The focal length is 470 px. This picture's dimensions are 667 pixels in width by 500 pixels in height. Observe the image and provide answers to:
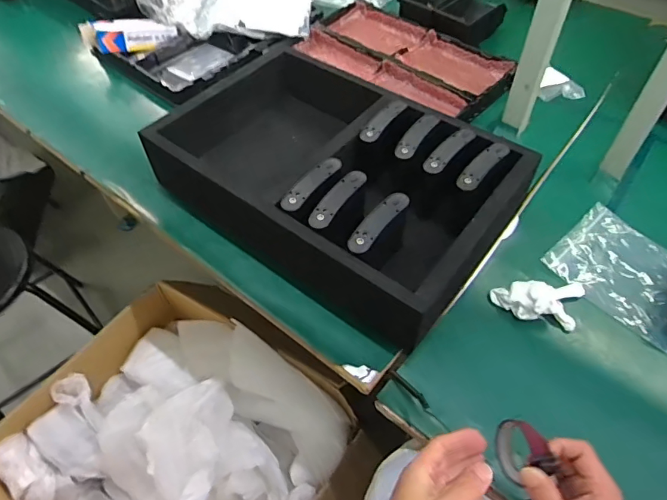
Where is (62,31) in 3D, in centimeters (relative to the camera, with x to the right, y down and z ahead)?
(-81.0, -65.3, 139.3)

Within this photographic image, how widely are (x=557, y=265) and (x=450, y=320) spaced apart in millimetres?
183

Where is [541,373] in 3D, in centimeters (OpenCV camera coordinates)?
(29.8, 17.8, 66.8)

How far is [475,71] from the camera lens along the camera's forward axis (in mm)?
1104

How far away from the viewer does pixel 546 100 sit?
1.021 metres

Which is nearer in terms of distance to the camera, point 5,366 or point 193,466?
point 193,466

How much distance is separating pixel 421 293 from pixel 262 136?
0.529 metres

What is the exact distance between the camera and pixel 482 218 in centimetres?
66.3

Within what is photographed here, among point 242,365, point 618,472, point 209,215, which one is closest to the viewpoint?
point 618,472

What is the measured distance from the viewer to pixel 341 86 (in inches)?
36.35

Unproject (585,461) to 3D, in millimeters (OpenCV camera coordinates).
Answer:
(224, 188, 414)

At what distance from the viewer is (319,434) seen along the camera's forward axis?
0.975 metres

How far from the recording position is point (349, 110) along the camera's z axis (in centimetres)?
95.6

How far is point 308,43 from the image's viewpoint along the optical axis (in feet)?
3.946

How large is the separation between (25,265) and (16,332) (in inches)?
19.76

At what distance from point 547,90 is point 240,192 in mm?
749

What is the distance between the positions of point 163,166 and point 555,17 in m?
0.709

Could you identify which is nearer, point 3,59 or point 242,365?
point 242,365

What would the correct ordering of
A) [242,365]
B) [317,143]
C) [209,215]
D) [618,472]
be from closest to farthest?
[618,472]
[209,215]
[317,143]
[242,365]

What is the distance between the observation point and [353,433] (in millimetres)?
961

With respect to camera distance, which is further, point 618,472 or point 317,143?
point 317,143

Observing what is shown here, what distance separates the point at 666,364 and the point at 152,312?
1.081 m

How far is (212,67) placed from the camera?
44.17 inches
